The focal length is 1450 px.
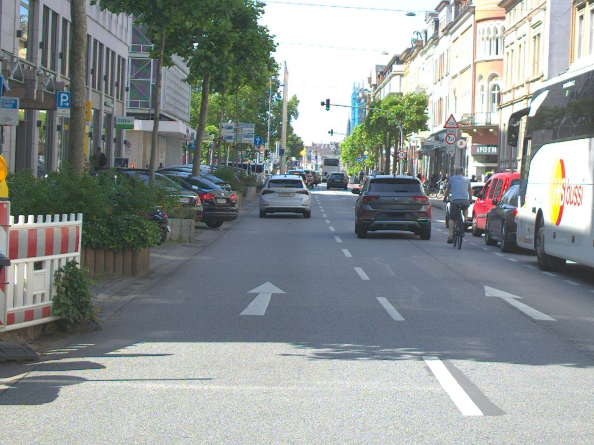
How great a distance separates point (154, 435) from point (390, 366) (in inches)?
135

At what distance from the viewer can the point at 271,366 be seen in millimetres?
11455

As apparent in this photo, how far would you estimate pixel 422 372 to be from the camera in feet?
37.2

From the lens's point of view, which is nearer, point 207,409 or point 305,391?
point 207,409

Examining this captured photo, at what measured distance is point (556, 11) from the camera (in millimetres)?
75079

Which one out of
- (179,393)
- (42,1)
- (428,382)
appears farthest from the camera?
(42,1)

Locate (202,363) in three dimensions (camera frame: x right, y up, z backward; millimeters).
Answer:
(-757, -1128, -11659)

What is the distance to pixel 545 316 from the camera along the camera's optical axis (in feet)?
52.8

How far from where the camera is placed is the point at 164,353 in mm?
12172

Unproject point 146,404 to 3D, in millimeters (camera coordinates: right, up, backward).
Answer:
(-997, -1193, -9605)

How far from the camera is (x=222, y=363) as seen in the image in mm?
11550

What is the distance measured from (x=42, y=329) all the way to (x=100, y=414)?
12.7ft

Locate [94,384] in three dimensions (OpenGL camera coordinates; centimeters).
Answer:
(-148, -117, -1059)

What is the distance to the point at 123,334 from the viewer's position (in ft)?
45.0

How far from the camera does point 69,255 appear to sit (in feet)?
43.6

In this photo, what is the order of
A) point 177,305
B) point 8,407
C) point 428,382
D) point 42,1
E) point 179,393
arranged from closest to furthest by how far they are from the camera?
1. point 8,407
2. point 179,393
3. point 428,382
4. point 177,305
5. point 42,1

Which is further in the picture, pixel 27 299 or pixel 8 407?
pixel 27 299

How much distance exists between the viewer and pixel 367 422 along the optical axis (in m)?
9.13

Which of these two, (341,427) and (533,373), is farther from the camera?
(533,373)

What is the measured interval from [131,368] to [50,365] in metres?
0.70

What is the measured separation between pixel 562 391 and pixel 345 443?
8.97ft

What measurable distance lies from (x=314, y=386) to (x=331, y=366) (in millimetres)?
1070

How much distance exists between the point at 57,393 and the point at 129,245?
10726 mm
